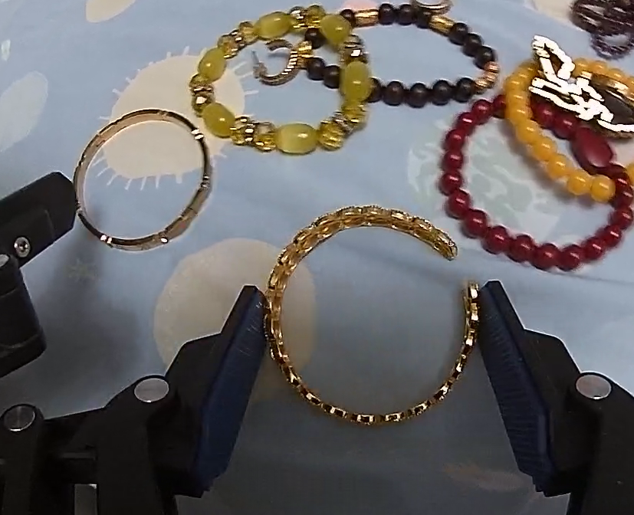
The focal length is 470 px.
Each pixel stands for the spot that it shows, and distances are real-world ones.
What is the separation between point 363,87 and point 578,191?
0.248 feet

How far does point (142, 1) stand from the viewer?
0.206m

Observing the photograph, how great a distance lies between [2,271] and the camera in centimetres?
7.3

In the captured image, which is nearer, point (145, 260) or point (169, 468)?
point (169, 468)

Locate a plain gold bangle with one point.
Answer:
(142, 178)

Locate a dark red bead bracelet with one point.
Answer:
(537, 186)

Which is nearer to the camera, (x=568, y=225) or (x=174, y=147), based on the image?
(x=568, y=225)

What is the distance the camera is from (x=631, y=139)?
0.132 m

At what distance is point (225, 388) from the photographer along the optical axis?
0.088 metres

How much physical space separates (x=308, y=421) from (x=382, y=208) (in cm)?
6.5

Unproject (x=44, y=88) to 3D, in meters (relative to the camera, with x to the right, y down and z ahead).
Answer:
(-0.135, -0.075, 0.194)

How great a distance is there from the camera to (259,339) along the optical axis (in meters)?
0.120

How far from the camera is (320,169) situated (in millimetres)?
150

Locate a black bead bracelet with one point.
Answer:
(431, 63)

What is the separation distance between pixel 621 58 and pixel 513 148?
0.069 meters

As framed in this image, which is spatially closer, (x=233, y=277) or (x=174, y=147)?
(x=233, y=277)

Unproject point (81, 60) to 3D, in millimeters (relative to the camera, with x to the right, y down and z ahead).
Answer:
(-117, -89, 196)

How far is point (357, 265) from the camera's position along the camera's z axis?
136 mm

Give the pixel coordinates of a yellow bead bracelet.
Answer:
[286, 90]

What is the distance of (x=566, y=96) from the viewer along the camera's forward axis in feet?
0.440

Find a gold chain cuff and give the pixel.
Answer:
[361,400]

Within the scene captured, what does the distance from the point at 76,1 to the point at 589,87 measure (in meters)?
0.266
